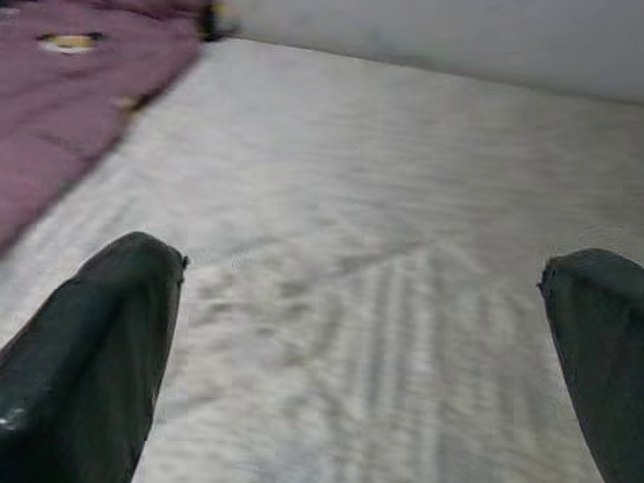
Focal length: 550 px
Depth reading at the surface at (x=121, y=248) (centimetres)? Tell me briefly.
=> It's 9.0 cm away.
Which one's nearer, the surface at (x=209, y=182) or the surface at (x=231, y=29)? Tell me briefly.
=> The surface at (x=209, y=182).
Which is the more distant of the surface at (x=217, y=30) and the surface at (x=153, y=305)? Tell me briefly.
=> The surface at (x=217, y=30).
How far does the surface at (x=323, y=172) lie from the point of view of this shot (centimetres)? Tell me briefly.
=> 89.3 cm or so.
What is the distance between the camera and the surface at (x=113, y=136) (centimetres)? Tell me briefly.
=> 89.0 cm from the camera.
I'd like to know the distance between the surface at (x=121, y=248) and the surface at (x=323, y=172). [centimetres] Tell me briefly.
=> roughly 81.2 cm
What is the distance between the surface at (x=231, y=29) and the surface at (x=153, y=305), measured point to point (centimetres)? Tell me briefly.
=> They're about 141.7 cm apart.
